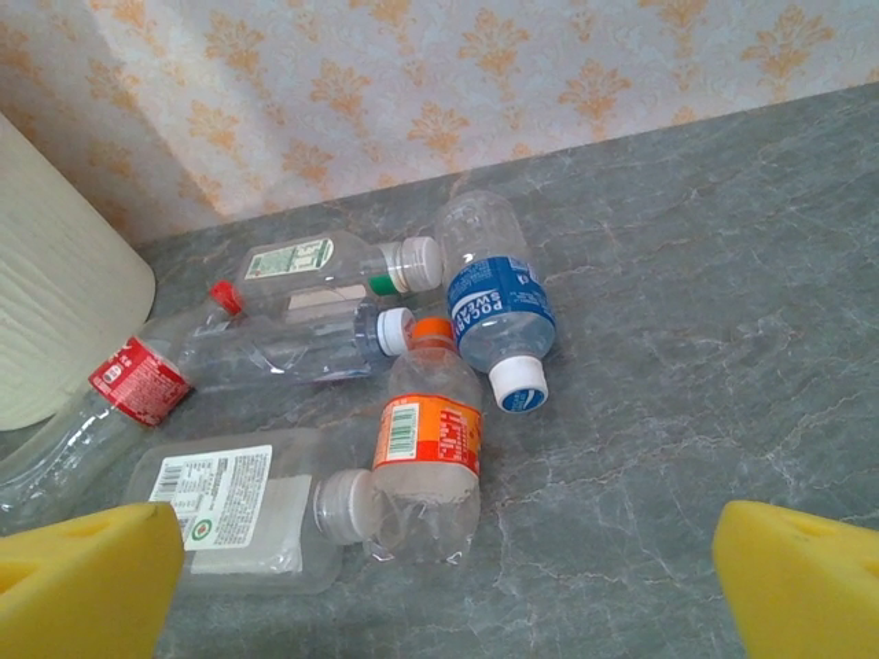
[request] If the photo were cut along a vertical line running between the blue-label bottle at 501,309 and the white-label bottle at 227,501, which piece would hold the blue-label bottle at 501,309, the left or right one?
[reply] right
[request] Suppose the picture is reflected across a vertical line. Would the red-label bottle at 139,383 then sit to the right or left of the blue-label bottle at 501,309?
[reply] right
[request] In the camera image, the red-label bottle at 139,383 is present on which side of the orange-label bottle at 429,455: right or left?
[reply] left
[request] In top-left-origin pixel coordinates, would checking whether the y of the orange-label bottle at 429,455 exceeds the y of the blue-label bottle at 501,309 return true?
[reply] yes
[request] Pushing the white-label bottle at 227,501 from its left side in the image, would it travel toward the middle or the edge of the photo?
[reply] the middle
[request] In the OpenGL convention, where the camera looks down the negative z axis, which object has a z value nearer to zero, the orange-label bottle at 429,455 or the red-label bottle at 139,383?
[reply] the orange-label bottle
